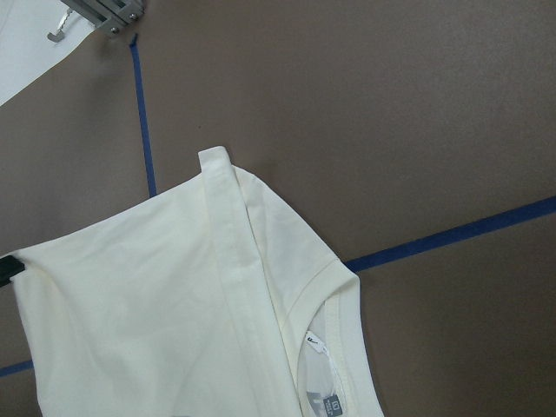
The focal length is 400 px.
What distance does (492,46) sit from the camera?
0.992ft

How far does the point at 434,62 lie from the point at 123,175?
0.343m

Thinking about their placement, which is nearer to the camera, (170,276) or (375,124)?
(375,124)

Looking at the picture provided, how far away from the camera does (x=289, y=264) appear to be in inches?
13.28

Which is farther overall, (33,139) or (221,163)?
(33,139)

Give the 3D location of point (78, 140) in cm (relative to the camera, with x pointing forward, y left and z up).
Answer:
(51.5, 25.7, 8.6)

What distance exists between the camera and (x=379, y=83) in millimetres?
338

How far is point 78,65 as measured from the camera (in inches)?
21.72

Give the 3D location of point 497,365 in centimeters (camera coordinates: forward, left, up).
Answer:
(25.8, -14.1, -10.2)

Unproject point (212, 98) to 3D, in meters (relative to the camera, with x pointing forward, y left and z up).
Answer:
(0.423, 0.070, 0.114)

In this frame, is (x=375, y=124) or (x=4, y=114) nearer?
(x=375, y=124)

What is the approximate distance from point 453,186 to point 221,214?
204mm

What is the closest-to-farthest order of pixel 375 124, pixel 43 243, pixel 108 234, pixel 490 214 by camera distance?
pixel 490 214 < pixel 375 124 < pixel 108 234 < pixel 43 243

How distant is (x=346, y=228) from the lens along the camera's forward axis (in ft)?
1.063

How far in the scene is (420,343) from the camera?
281 millimetres

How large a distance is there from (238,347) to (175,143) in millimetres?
223

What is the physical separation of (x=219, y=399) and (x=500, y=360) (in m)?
0.221

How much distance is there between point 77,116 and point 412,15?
1.388 feet

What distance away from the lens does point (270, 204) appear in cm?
36.1

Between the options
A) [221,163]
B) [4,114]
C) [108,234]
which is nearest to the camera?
[221,163]

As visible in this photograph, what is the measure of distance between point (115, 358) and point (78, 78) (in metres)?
0.373

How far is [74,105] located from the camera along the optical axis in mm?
536

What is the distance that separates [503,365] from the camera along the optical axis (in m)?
0.256
